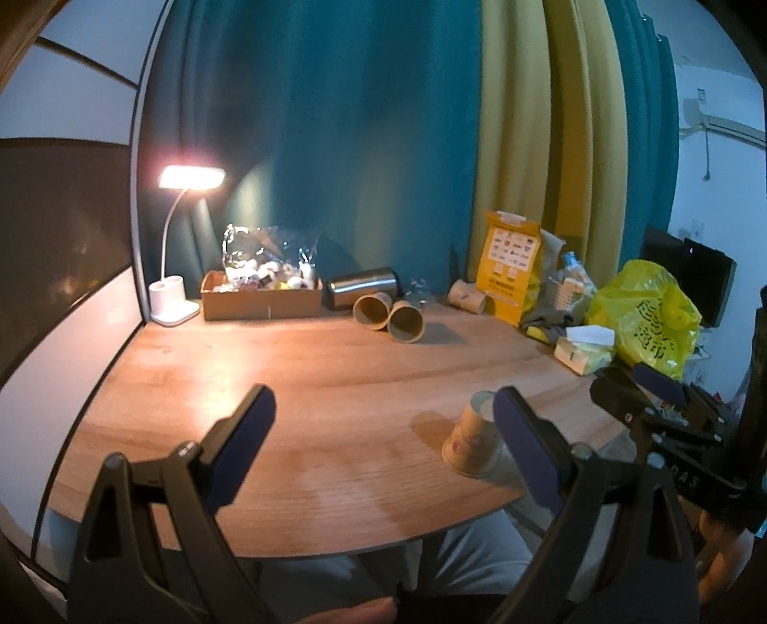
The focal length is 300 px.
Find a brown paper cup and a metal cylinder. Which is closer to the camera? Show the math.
Brown paper cup: pixel (472, 447), depth ≈ 28.0 cm
Metal cylinder: pixel (347, 289), depth ≈ 64.1 cm
Comparison: 28.0 < 64.1
Answer: brown paper cup
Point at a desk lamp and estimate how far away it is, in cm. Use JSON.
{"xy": [171, 308], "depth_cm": 50.8}
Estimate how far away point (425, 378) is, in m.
0.461
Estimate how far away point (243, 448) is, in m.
0.086
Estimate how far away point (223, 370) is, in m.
0.404
